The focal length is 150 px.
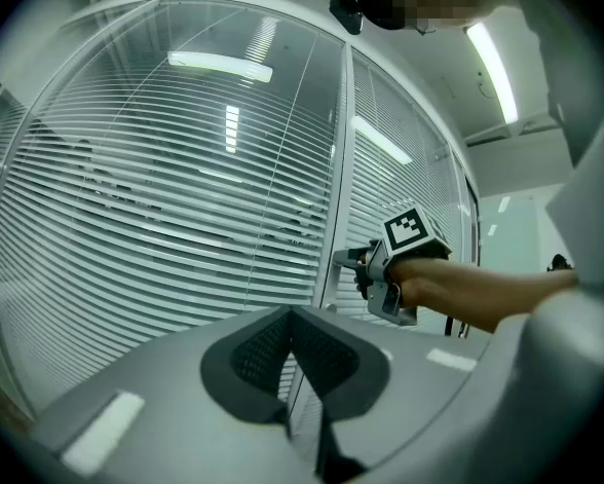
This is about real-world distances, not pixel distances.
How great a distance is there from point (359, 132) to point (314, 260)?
44.0 centimetres

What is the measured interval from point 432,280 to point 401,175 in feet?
1.68

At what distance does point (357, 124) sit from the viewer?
1.404 ft

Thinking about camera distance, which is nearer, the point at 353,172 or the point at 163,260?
the point at 163,260

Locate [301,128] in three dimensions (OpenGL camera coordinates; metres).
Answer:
(0.002, 0.288, -0.339)

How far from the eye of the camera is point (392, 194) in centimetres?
48.0

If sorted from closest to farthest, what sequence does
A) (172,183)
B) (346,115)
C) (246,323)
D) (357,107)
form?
(246,323) < (172,183) < (346,115) < (357,107)

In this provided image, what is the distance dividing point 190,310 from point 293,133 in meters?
0.45

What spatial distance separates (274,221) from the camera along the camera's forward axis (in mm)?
314

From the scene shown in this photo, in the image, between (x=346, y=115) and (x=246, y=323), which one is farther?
(x=346, y=115)

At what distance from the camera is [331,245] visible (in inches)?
13.70

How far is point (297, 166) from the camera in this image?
33.6cm

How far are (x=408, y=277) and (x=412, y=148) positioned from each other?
0.73 meters

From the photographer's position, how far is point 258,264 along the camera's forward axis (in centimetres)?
29.8

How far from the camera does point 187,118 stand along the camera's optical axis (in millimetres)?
223

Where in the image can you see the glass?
(220, 70)

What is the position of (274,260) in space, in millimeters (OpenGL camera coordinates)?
(-56, -39, -315)

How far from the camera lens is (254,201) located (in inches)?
11.64
